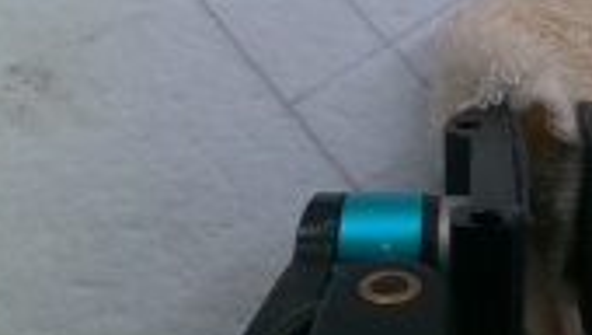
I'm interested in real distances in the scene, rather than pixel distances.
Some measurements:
Estimate the distance that separates pixel (336, 99) and pixel (343, 165). Approx. 1.1 centimeters.
Please estimate how far pixel (503, 186) lies from pixel (468, 242). Approx. 0.8 centimeters.
At what distance from the camera does pixel (74, 266) appear? Approx. 10.7 centimeters.
How far from the camera would you say pixel (343, 165) is? Approx. 11.3 centimeters.
depth of pixel (266, 26) Approx. 12.4 centimeters.
